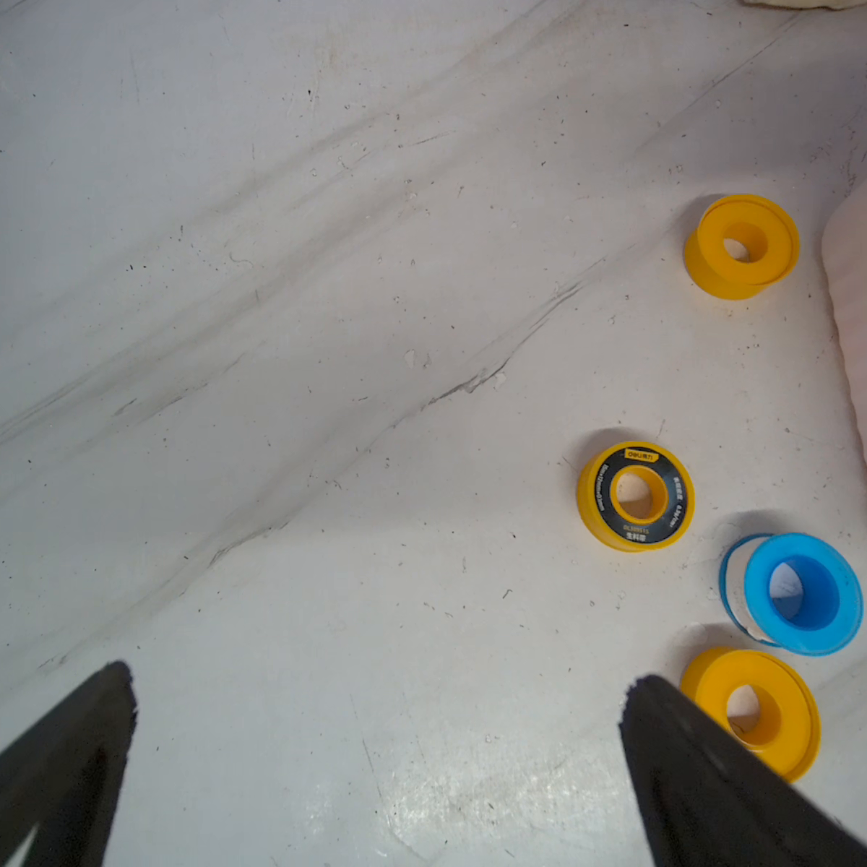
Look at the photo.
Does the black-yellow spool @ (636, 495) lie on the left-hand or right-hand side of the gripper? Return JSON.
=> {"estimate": "right"}
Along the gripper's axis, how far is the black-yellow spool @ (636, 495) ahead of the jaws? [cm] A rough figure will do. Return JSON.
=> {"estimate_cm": 16}
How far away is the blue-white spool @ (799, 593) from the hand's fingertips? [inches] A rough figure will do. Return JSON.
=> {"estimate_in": 11}
